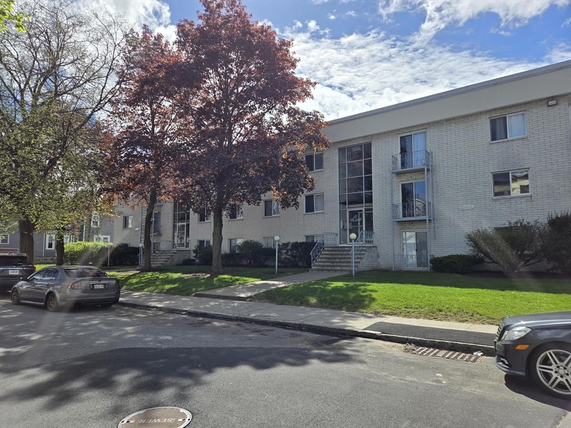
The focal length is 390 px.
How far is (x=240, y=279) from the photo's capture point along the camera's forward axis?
57.5 feet

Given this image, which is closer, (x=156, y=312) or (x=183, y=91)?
(x=156, y=312)

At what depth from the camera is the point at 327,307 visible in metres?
11.1

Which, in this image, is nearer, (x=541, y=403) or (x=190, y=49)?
(x=541, y=403)

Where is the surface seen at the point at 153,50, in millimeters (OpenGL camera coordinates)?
(-7085, 8792, -20922)

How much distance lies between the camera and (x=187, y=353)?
6484mm

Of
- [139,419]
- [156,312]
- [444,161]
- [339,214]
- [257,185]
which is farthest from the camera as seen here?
[339,214]

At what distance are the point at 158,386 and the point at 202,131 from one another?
584 inches

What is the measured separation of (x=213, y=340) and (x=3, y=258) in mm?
12908

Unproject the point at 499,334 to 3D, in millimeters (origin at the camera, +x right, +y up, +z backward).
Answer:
(2982, -1683, -5430)

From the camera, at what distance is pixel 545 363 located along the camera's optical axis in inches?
183

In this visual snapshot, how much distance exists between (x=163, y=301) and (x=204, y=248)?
16298 millimetres

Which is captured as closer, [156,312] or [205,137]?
[156,312]

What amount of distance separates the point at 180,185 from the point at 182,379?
14.8m

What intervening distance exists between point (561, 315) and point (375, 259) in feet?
55.9

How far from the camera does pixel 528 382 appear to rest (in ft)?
16.6

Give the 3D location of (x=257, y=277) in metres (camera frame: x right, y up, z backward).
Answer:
(-1.31, -3.01, -18.50)

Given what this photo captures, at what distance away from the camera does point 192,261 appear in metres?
31.3

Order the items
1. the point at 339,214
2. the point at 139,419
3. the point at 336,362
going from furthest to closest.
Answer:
the point at 339,214, the point at 336,362, the point at 139,419

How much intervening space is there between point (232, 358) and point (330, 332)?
2.95 metres

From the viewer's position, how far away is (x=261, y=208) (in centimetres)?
2878

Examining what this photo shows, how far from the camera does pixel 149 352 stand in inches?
256

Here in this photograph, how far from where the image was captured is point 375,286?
1388 centimetres
